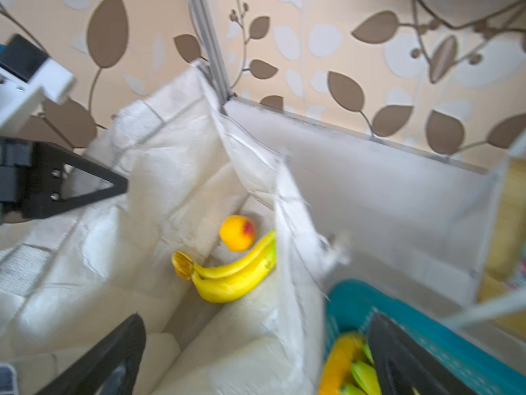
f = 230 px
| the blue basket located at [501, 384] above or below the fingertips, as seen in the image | below |
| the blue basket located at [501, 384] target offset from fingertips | right by 23.3 cm, then down by 15.9 cm, then forward by 5.4 cm |
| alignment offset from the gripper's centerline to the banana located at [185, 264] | left by 11.0 cm, then down by 16.0 cm |
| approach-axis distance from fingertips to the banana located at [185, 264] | 21.3 cm |
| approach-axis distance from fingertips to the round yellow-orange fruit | 27.8 cm |
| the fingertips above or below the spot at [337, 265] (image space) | below |
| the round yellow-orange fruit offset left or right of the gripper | left by 2.8 cm |
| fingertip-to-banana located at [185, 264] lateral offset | left by 11.0 cm |
